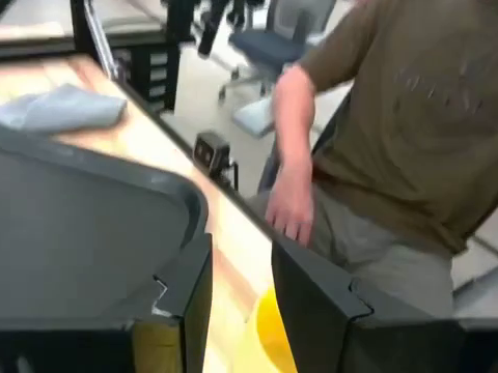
Q: Does the tray near x=33, y=227 lie on the left-hand or right-hand side of the gripper?
A: left
Q: to point at the yellow cup how must the gripper move in left right and up down
A: right by 1.1 inches, down by 5.0 inches
Q: What's the remaining forward stroke to the yellow cup?
A: about 4.2 inches
Q: Please estimate how far the tray near x=33, y=227 lies ahead of the gripper tips along its pointing axis.
A: about 8.9 inches
